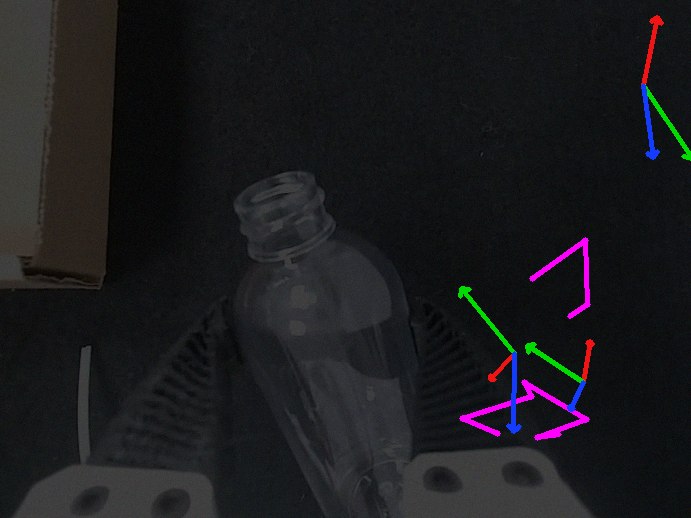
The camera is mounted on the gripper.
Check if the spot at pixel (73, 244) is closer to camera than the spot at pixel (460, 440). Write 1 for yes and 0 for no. 0
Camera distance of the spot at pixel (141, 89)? Close to 19.5 centimetres.
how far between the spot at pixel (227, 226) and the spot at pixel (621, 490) About 17.5 centimetres.
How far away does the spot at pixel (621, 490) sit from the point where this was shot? Close to 17.8 centimetres.
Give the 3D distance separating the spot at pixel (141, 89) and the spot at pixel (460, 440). About 17.6 centimetres apart.
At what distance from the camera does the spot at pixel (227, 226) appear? Roughly 18.8 centimetres from the viewpoint.
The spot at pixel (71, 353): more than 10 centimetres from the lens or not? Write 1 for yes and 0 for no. 1
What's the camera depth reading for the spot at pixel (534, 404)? 18.1 centimetres, roughly.
